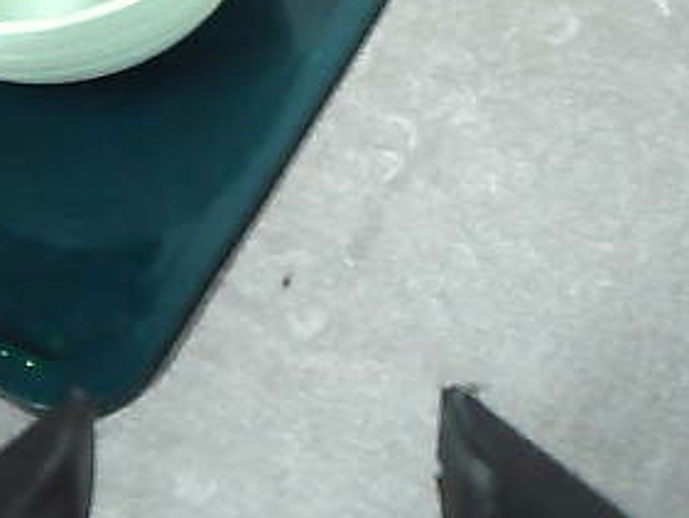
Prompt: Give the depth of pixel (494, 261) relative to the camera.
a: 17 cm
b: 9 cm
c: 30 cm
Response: c: 30 cm

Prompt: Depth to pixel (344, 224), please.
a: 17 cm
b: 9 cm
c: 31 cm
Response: c: 31 cm

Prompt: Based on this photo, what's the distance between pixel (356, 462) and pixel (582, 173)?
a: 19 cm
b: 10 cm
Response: b: 10 cm

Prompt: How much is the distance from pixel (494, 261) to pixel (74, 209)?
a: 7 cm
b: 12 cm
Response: b: 12 cm

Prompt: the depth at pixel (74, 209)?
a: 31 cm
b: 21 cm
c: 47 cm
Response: a: 31 cm

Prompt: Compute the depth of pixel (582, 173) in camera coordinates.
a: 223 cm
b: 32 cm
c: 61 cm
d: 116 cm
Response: b: 32 cm

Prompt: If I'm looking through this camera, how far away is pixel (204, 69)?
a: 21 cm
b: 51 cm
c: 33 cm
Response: c: 33 cm

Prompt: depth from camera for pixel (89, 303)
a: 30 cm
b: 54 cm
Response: a: 30 cm

